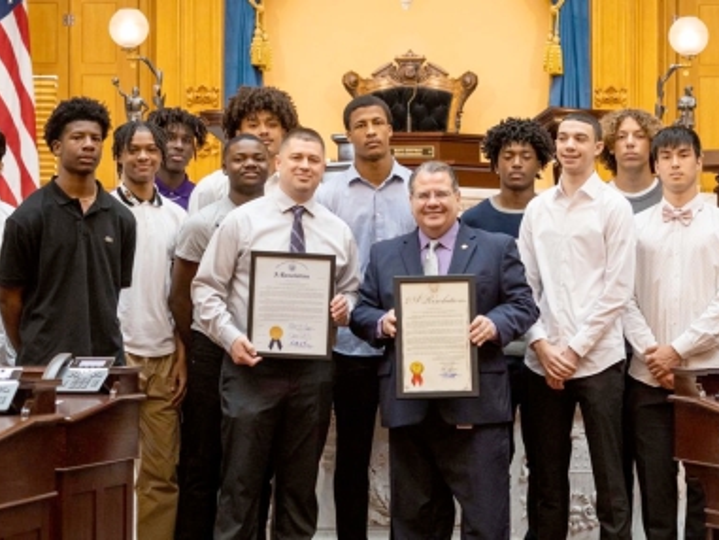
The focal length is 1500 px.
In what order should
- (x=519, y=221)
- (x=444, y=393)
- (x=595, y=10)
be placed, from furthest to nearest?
1. (x=595, y=10)
2. (x=519, y=221)
3. (x=444, y=393)

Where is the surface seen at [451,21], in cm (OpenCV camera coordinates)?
(87, -233, 1411)

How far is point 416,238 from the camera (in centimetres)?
564

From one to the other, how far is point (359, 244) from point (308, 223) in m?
0.43

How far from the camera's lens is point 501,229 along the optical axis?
20.4ft

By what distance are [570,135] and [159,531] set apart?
232 cm

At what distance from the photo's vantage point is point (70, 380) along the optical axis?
5.23 metres

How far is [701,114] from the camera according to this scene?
13.7 meters

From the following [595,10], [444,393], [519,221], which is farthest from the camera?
[595,10]

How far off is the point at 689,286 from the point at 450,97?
737 cm

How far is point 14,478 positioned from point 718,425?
2.37 meters

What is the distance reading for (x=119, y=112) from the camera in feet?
44.8

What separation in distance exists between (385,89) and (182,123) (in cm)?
588

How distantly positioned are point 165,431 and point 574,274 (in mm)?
1786

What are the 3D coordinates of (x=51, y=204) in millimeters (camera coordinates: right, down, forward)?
(-1163, -247, 5762)

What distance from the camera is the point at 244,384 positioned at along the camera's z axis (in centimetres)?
556

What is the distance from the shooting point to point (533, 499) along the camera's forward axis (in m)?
6.01

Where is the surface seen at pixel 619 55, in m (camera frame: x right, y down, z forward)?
(2.35, -1.94, 13.50)

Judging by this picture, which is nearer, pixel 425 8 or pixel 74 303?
pixel 74 303

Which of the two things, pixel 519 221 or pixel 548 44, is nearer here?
pixel 519 221

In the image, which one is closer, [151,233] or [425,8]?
[151,233]

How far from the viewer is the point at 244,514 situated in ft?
18.2

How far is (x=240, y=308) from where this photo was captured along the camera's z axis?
5722 millimetres
